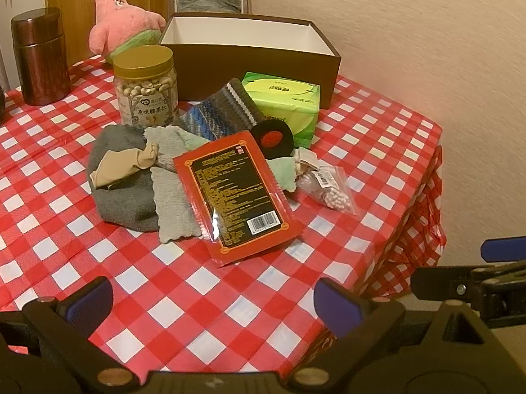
The breadth of the red packet near (x=240, y=208) is about 0.11 meters.
Seen from the camera, the grey cloth near (x=128, y=204) lies at a depth of 0.40 meters.
From the viewpoint of this photo, the red packet near (x=240, y=208) is 0.40 meters away.
From the lens, the box near (x=216, y=50) is about 0.56 meters away.
